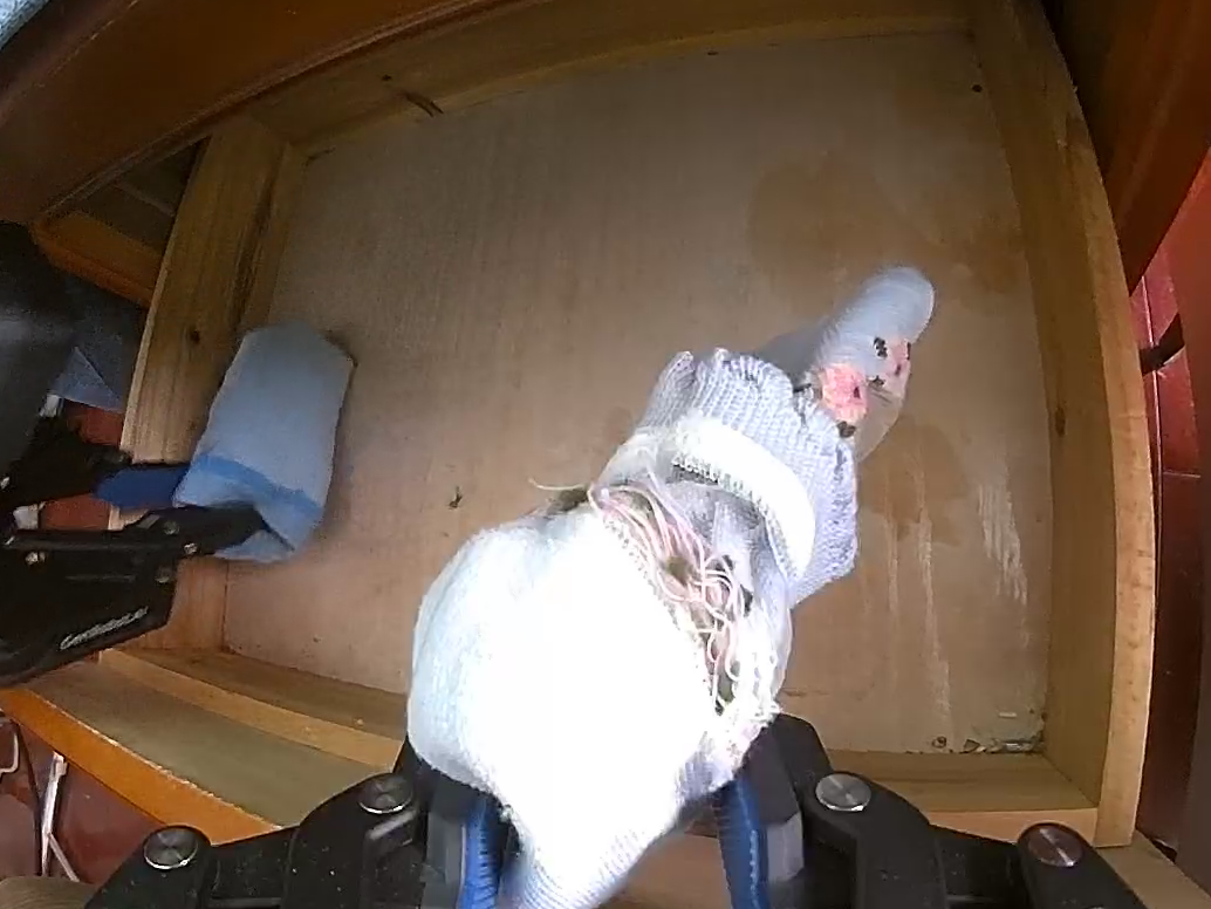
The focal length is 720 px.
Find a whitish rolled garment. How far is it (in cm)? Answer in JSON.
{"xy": [600, 649], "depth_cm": 7.8}
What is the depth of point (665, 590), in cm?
8.2
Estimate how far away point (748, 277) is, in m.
0.244
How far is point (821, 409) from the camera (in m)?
0.107
